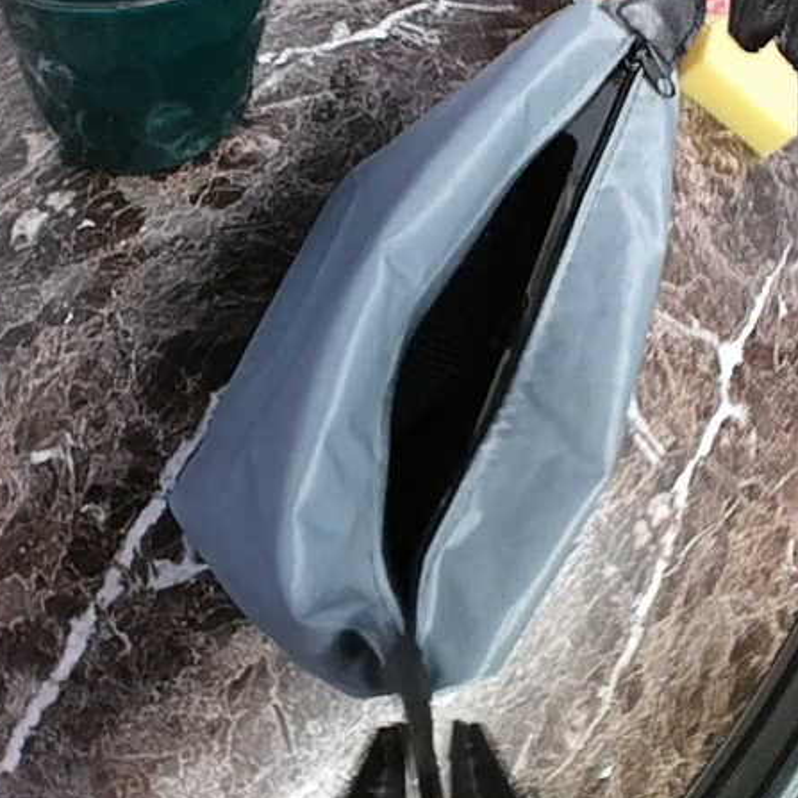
tcp to the sponge at (748,90) along the approach axis, how far
A rough figure will do.
About 10 inches along the axis.
Should the jaws be shifted right to match up with the dark green cup at (138,81)?
no
Where does the sponge at (748,90) sit, left or right, with respect to the gripper?
Right, no doubt.
Quick check: fingertips to the dark green cup at (138,81), along the approach axis, how far? A rough figure will do.
Around 4 inches to go.
